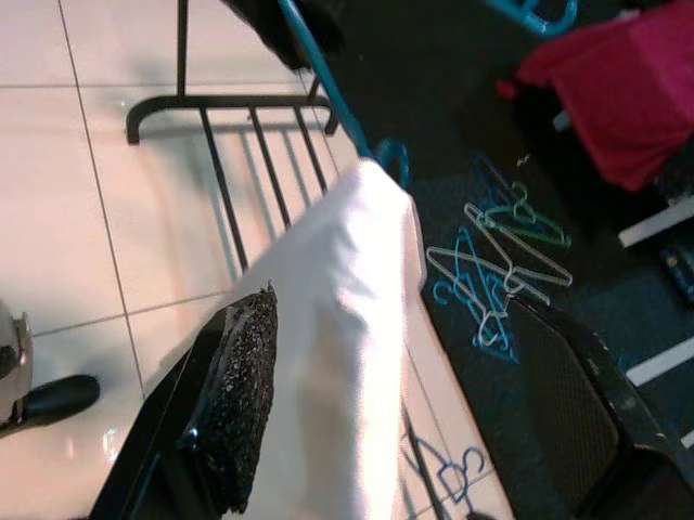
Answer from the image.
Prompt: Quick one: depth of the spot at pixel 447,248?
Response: It's about 114.3 centimeters away.

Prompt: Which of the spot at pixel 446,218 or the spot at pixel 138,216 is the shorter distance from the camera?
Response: The spot at pixel 138,216, it seems.

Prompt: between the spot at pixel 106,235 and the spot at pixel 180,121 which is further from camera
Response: The spot at pixel 180,121 is further away.

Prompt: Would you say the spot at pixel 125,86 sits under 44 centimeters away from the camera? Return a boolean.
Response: False

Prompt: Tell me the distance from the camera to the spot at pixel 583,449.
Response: It's 7.5 centimeters away.

